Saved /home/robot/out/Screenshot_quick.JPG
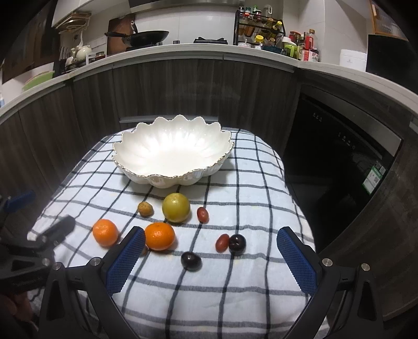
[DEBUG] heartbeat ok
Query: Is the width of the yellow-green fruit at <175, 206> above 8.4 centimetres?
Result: no
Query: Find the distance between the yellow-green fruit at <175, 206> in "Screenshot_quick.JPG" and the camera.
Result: Estimated at 24.2 centimetres.
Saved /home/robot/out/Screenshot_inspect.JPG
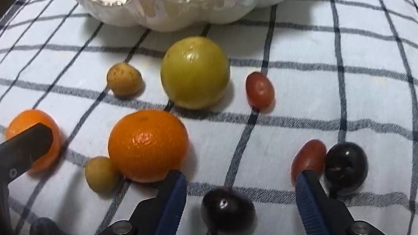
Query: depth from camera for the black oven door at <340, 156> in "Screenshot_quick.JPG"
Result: I'd say 40.4 centimetres.
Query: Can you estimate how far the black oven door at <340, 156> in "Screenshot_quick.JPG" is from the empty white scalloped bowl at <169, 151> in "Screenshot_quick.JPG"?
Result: Approximately 53.9 centimetres.
